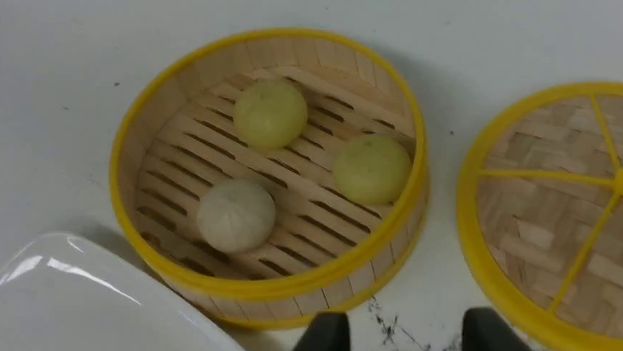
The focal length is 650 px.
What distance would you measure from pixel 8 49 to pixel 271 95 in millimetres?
319

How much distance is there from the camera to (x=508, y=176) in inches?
18.01

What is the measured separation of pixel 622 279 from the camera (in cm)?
39.7

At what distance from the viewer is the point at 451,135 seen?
1.694 ft

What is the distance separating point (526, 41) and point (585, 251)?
8.87 inches

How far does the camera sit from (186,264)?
45.9 centimetres

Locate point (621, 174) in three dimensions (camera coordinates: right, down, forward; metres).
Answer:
(0.210, -0.001, 0.426)

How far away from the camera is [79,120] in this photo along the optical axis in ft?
1.949

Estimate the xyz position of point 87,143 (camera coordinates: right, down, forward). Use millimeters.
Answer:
(-188, -27, 578)

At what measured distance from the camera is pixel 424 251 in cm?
46.4

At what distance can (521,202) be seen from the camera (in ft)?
1.451

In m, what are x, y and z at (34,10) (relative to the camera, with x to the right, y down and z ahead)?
(-0.273, -0.164, 0.691)

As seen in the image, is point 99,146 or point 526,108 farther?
point 99,146

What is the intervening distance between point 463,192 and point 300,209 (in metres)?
0.118

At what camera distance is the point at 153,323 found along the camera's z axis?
0.461 meters

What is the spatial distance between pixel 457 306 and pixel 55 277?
0.955ft

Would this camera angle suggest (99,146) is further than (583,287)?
Yes

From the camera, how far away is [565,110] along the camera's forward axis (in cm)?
48.1

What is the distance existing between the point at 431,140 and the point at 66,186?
11.69 inches

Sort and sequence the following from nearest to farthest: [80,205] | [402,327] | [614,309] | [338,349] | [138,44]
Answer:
[338,349], [614,309], [402,327], [80,205], [138,44]

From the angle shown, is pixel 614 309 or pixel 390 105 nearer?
pixel 614 309

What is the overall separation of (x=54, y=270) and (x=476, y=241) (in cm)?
30.7

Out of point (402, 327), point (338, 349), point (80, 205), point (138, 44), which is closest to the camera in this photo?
point (338, 349)
